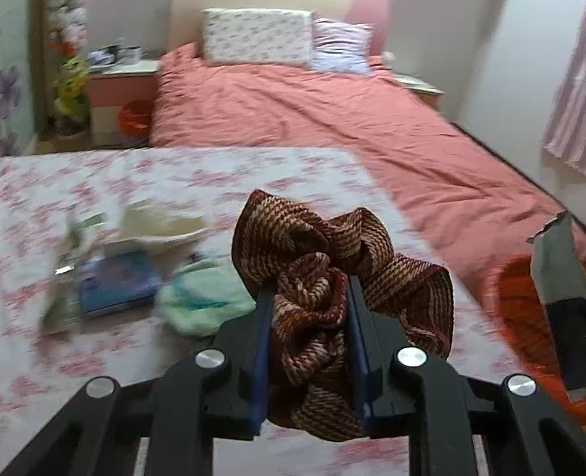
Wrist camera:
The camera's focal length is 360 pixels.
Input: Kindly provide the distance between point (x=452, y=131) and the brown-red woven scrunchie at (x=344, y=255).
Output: 1738 mm
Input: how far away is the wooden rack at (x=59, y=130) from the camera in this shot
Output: not in the image
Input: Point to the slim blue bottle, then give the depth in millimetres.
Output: no slim blue bottle in this image
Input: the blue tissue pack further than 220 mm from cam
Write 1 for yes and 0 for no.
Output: 1
